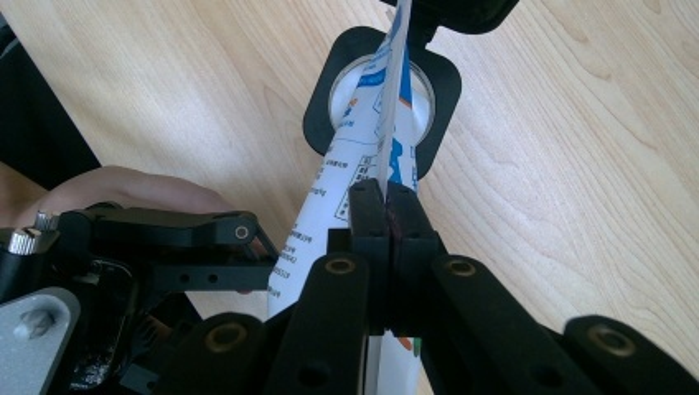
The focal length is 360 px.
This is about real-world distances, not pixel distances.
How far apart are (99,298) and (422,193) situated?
0.210 metres

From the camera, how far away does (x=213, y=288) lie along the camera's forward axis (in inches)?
5.41

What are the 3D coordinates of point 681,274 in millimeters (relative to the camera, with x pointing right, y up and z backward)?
(254, -59, -272)

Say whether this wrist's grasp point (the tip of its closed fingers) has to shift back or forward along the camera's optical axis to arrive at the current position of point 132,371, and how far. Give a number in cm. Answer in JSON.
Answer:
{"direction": "forward", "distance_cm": 2.3}

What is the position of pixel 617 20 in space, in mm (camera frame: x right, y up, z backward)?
(202, 133, -268)

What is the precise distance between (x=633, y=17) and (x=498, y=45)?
0.103m

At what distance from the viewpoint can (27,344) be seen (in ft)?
0.327

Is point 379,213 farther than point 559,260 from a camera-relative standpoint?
No

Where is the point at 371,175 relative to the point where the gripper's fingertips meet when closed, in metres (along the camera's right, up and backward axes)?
(0.000, 0.015, -0.019)

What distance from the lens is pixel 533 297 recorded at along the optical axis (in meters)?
0.274

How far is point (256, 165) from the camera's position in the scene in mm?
274

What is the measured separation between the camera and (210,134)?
27.4 cm

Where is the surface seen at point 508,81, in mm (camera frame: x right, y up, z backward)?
(121, 88, -270)

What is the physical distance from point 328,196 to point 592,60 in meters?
0.253

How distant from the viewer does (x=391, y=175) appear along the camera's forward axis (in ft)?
0.435

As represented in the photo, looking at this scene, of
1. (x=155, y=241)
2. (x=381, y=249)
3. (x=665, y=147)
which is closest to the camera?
(x=381, y=249)

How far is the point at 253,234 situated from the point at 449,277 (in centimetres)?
8.8

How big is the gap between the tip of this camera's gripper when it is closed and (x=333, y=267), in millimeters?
42

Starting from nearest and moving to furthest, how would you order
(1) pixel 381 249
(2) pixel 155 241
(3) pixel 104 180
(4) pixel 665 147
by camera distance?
(1) pixel 381 249 < (2) pixel 155 241 < (3) pixel 104 180 < (4) pixel 665 147

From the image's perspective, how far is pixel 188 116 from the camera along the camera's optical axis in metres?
0.274

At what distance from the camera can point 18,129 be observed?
302 mm

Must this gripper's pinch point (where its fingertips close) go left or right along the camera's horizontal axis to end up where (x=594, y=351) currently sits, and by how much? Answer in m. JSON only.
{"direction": "right", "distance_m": 0.028}

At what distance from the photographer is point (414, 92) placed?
19.0 cm

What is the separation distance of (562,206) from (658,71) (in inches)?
4.88

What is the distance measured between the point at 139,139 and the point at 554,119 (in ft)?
1.043

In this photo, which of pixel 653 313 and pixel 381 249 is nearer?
pixel 381 249

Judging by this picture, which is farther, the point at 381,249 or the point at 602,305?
the point at 602,305
